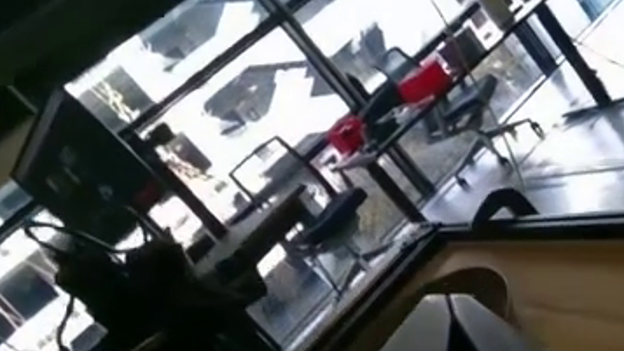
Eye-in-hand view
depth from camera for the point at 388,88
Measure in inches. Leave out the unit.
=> 113.3
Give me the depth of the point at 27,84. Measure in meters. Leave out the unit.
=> 3.307
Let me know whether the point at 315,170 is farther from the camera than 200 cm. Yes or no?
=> Yes.
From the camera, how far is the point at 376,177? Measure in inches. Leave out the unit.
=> 116.1
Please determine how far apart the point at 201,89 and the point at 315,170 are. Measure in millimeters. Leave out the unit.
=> 806
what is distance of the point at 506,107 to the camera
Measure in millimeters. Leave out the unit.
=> 3659
